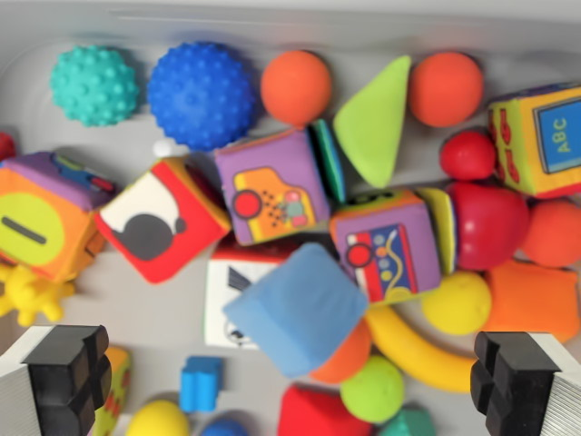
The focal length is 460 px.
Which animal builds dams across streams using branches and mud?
The beaver

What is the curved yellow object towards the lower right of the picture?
A toy banana

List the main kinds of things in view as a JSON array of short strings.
["spiky balls", "smooth balls", "soft picture cubes", "toy banana", "plain colored blocks", "gripper jaws"]

If I'm looking through this camera, how far away is the point at (301, 258)? Reply in plain English.
Roughly 14.0 in.

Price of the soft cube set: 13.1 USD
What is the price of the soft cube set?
The soft cube set costs 13.1 USD.

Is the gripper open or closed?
The gripper is open, with its two jaws far apart.

